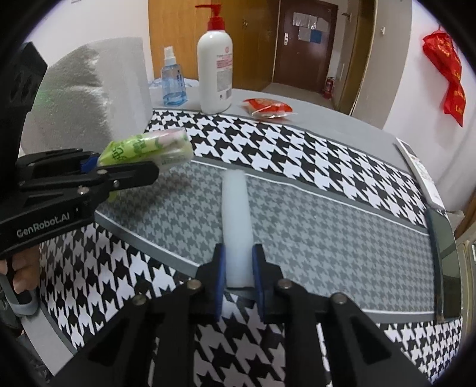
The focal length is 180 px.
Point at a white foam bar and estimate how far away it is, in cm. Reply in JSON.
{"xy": [235, 204], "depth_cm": 14.9}
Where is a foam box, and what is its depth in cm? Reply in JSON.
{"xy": [109, 112], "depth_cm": 14.1}
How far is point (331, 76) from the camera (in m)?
2.502
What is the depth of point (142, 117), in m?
0.231
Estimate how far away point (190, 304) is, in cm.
6.6
